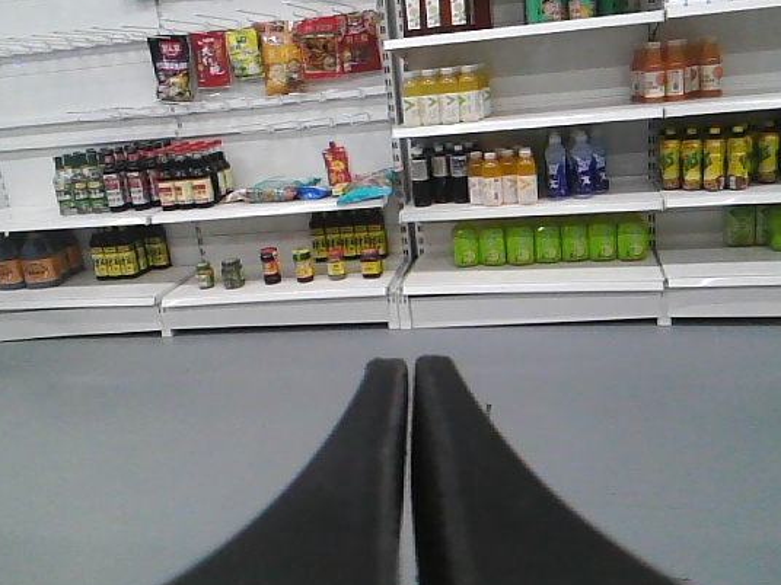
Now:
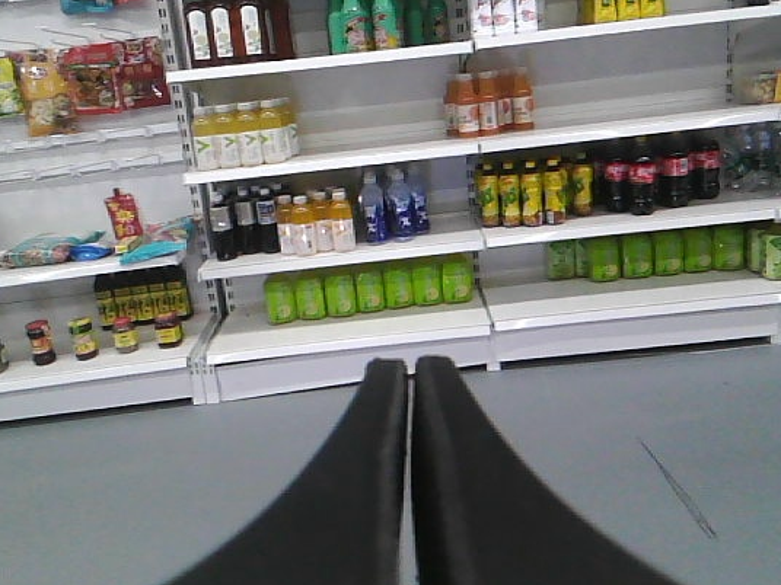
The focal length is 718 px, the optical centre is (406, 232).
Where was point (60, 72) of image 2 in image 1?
[294, 40]
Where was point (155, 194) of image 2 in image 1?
[362, 148]
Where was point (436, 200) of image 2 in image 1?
[616, 162]
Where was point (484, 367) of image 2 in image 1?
[654, 321]
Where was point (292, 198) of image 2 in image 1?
[482, 154]
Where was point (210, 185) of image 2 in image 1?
[409, 141]
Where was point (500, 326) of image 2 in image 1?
[674, 283]
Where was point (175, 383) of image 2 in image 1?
[375, 308]
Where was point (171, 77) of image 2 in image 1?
[386, 45]
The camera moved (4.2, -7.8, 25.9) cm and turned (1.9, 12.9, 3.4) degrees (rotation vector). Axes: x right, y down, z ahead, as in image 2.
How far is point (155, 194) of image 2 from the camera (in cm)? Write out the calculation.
In image 1: (362, 148)
Lens distortion: small
Corrected for the turn = (362, 148) rotated by (-1.9, -12.9, -3.4) degrees = (191, 177)
Disparity in x = 191 − 155 = 36 px
Pixels from centre = 191 − 406 = -215 px
Depth = (focal length × move right − pixels from centre × move ahead) ÷ disparity = (718 × 4.2 − (-215) × 25.9) ÷ 36 = (3015.6 − (-5568.5)) ÷ 36 = 8584.1 ÷ 36 = 238.4 cm
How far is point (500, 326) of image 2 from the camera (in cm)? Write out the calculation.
In image 1: (674, 283)
Lens distortion: small
Corrected for the turn = (674, 283) rotated by (-1.9, -12.9, -3.4) degrees = (505, 293)
Disparity in y = 293 − 326 = -33 px
Pixels from centre = 293 − 232 = 61 px
Depth = (focal length × move down − pixels from centre × move ahead) ÷ disparity = (718 × (-7.8) − 61 × 25.9) ÷ (-33) = (-5600.4 − 1579.9) ÷ (-33) = -7180.3 ÷ (-33) = 217.6 cm
